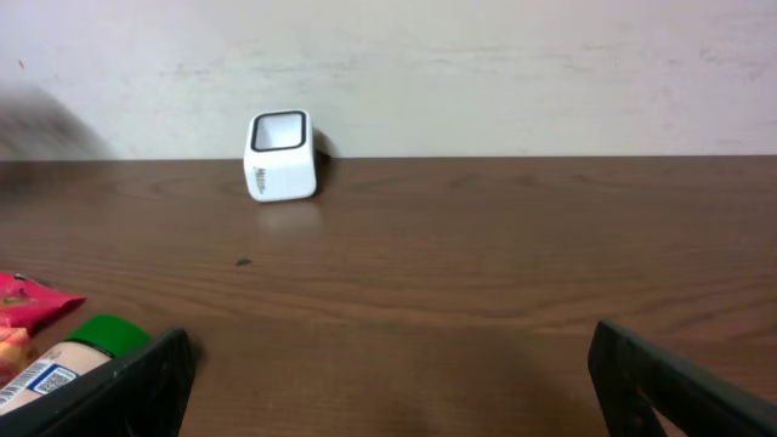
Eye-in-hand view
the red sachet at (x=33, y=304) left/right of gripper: Left
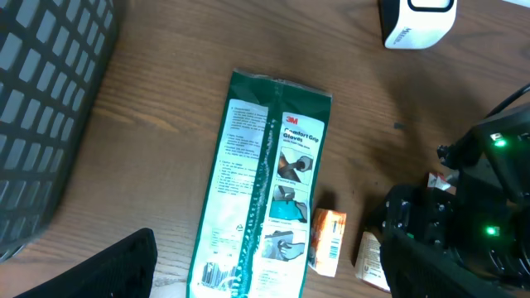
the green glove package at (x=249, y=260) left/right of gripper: Left
